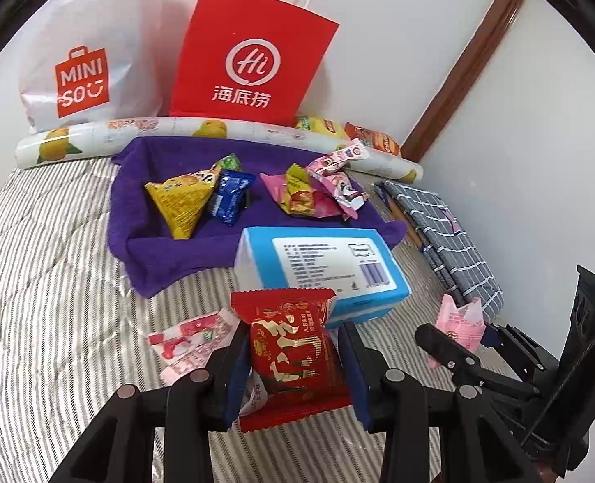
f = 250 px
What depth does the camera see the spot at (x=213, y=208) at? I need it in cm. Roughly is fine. About 27cm from the camera.
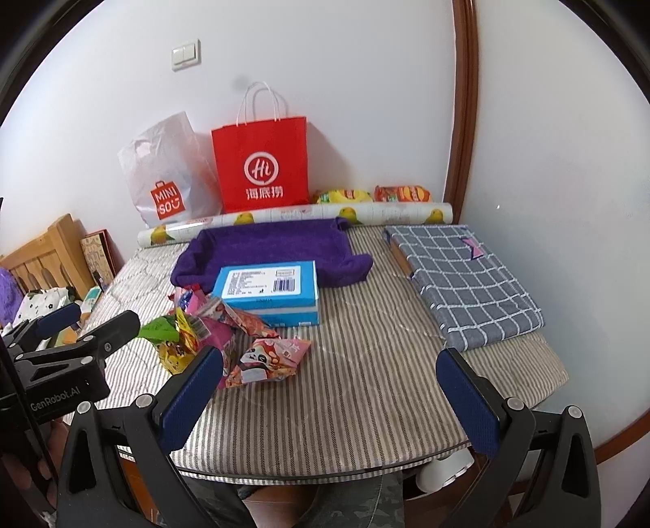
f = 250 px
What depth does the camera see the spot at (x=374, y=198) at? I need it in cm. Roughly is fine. About 74cm from the camera.
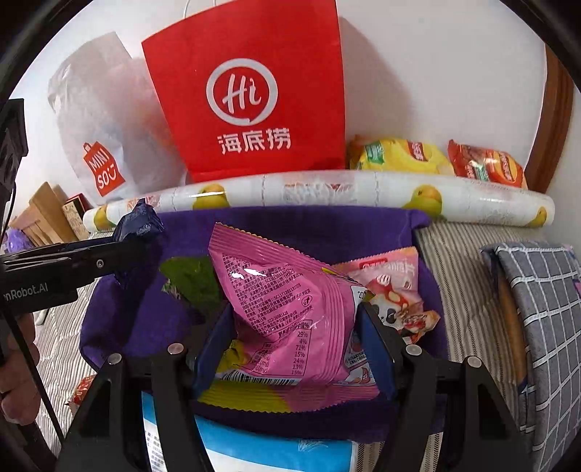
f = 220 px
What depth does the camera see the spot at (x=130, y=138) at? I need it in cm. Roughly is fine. About 22cm from the camera.
